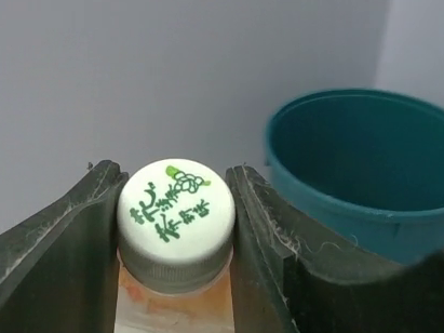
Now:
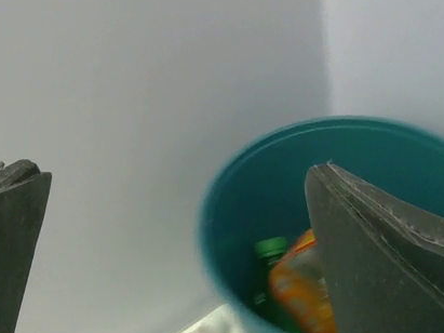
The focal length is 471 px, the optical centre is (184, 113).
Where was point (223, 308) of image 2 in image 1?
hidden
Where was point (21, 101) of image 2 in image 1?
[159, 9]
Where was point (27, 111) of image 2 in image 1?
[160, 19]
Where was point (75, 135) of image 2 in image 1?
[184, 48]
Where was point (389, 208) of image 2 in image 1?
on the gripper
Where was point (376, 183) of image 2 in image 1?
[396, 144]
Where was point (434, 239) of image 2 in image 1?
on the gripper
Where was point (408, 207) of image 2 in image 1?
on the gripper
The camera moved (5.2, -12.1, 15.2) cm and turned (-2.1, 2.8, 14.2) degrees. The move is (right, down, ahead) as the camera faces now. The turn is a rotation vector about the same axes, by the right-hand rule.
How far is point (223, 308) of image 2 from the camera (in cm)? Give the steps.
Same point in image 1: hidden, so can't triangulate
Estimated depth ≈ 61.9 cm
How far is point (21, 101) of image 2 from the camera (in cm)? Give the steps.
Same point in image 1: (159, 9)
Lens distortion: small
Without the rotation = (159, 9) rotated by (2.1, -2.8, -14.2) degrees = (108, 3)
Disparity in y = 3 - 101 = -98 px
Pixels from centre = 3 - 113 = -110 px
Depth = (focal length × move down - pixels from centre × move ahead) / disparity = (471 × (-12.1) - (-110) × 15.2) / (-98) = (-5699.1 - (-1672)) / (-98) = -4027.1 / (-98) = 41.1 cm
